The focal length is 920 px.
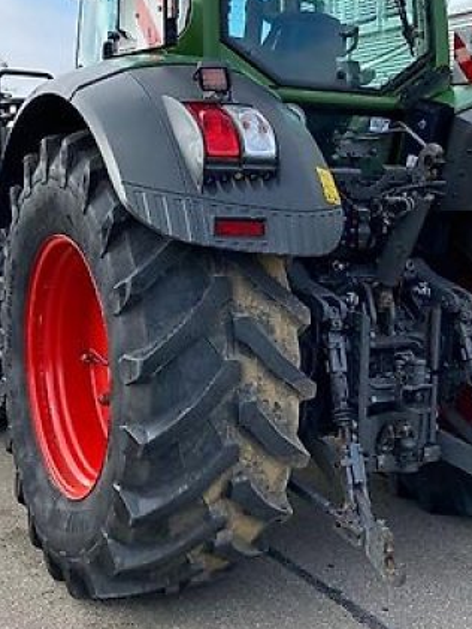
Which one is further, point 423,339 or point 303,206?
point 423,339

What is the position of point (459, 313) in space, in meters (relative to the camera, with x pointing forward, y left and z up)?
(3.39, -0.83, 0.01)

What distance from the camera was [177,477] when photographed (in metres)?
2.71

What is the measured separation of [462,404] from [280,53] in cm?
160

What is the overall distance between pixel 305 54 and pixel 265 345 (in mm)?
1264

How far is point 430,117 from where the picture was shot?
3.57m

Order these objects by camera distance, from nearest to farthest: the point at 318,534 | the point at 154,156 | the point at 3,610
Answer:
the point at 154,156 → the point at 3,610 → the point at 318,534

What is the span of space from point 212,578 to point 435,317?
1280 mm

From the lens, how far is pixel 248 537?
279 centimetres

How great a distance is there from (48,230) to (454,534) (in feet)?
6.78

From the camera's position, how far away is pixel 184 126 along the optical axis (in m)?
2.64

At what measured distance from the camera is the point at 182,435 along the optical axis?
8.75 feet

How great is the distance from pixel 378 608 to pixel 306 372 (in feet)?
2.78

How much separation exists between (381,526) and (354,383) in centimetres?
62

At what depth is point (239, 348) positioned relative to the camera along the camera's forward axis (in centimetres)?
268

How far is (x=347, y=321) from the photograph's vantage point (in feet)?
10.7

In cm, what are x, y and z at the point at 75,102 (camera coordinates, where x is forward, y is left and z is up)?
(294, 51, 68)

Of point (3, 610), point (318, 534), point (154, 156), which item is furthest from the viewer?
point (318, 534)

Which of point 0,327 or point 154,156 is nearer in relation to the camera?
point 154,156

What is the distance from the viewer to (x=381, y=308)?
3.37m

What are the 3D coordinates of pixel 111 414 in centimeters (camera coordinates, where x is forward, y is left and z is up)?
(281, 38, -30)

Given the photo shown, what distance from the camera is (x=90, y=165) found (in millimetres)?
2914
